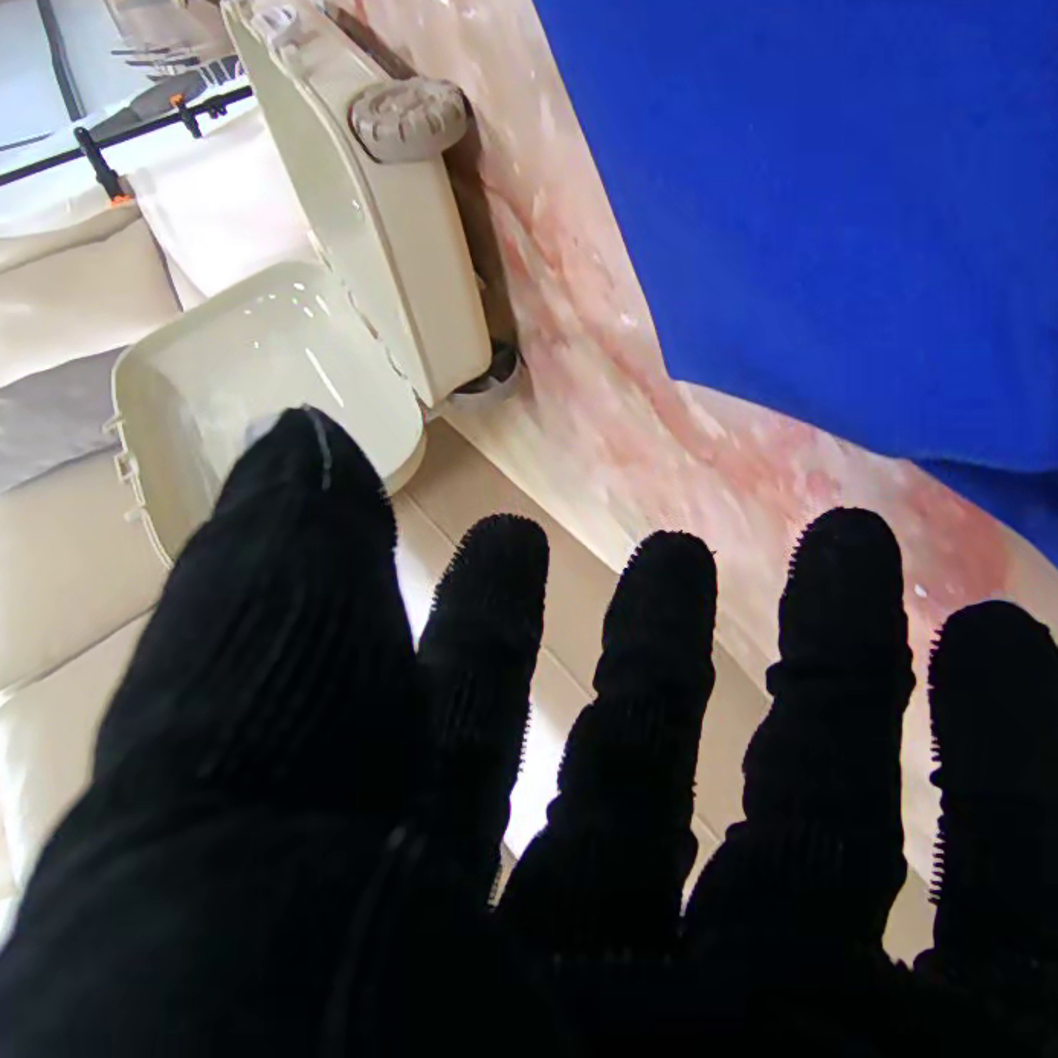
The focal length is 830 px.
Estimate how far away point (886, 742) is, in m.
0.110
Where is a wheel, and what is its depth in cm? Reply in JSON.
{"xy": [411, 113], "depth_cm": 40.7}
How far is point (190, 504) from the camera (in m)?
0.585
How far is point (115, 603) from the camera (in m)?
0.529
